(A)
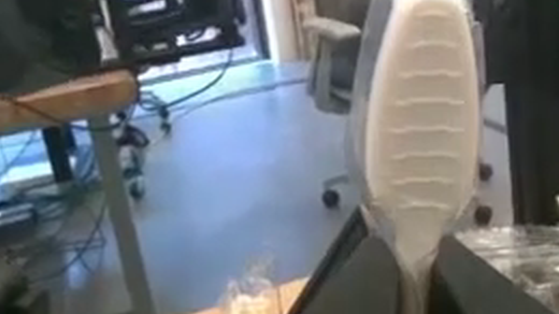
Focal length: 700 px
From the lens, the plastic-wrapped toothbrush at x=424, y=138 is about 0.3 feet away.
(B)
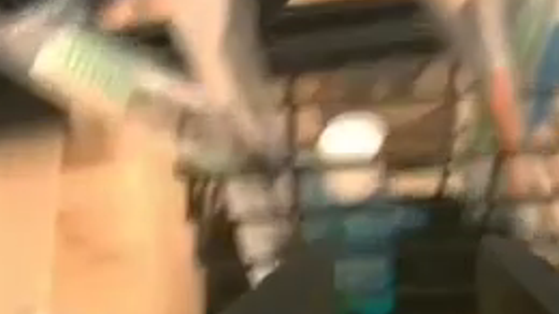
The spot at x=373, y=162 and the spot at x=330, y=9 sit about 0.9 feet from each other.
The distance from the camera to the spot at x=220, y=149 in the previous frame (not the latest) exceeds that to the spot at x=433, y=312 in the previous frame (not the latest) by 11.6 feet.
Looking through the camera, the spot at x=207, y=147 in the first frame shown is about 12.2 feet away.
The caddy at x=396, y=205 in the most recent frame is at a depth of 0.8 feet.
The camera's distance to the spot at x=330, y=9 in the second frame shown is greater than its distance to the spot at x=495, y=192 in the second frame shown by 0.8 feet.
